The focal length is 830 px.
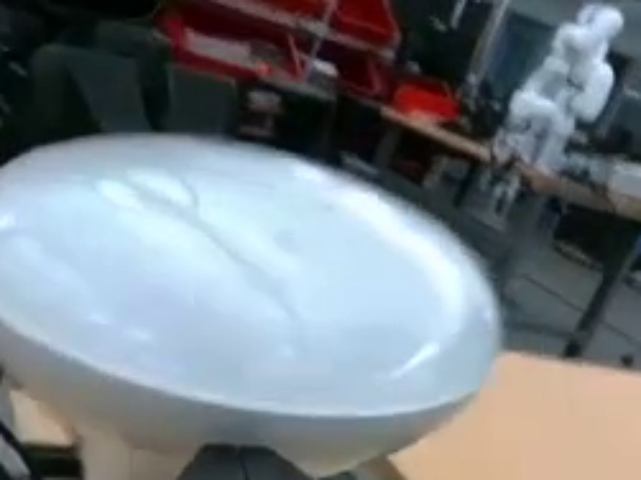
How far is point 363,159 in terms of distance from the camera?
404.7cm

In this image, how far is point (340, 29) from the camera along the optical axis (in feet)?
12.300

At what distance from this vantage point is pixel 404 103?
4030 mm

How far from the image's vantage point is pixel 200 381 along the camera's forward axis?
0.113 meters

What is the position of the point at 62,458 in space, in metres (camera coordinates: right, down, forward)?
(-0.190, 0.161, 0.579)

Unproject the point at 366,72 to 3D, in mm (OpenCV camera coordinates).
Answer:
(179, -743, 3945)

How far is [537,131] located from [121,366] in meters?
3.347

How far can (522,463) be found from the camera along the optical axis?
0.913 metres

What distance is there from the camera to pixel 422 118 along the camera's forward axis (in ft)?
13.055

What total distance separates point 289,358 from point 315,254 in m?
0.031

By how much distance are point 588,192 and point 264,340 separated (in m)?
3.465

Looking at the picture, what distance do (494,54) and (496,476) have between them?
4.435m

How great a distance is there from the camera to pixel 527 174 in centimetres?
336.2

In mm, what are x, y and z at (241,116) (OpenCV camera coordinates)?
(-32, -47, 326)

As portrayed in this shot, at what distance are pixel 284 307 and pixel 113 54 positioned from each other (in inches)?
5.94

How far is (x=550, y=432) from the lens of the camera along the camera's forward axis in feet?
3.426

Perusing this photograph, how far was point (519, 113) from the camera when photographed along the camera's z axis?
10.955 ft

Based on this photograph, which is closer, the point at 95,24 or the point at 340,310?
the point at 340,310

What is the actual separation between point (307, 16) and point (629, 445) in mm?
2639
